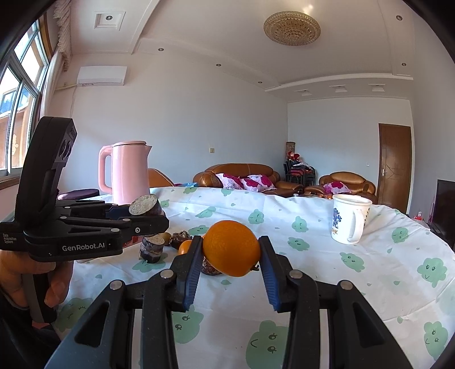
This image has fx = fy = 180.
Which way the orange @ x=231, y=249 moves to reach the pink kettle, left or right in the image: left.
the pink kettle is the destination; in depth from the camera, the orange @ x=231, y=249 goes farther
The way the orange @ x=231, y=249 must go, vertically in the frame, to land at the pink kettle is up.
